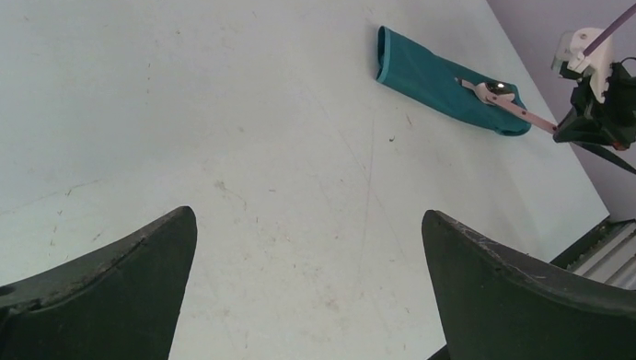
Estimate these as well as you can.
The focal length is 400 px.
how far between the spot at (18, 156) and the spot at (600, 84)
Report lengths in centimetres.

approx. 59.0 centimetres

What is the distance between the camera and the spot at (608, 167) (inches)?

approx. 27.4 inches

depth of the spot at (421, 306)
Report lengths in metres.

approx. 0.468 metres

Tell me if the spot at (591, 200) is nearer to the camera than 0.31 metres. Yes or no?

no

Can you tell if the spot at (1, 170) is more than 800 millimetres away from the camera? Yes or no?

no

